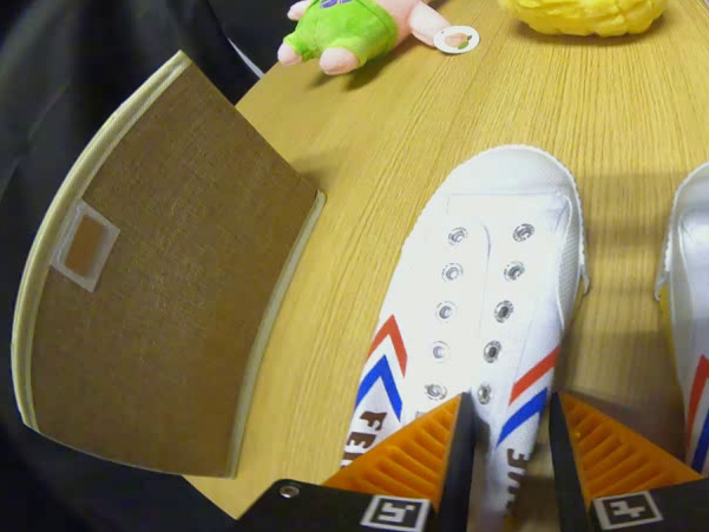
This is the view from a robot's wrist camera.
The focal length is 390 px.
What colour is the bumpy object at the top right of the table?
Yellow
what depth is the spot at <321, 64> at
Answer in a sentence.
In camera coordinates, the spot at <321, 64> has a depth of 373 millimeters.
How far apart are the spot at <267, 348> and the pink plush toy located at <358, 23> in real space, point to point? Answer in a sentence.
The pink plush toy located at <358, 23> lies at a distance from the spot at <267, 348> of about 371 millimeters.
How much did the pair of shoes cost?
I can't tell the price of the shoes from this photo.
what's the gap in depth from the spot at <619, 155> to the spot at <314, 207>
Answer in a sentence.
The depth of the spot at <314, 207> exceeds that of the spot at <619, 155> by 130 millimeters.
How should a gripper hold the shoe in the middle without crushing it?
Pinch the fabric gently
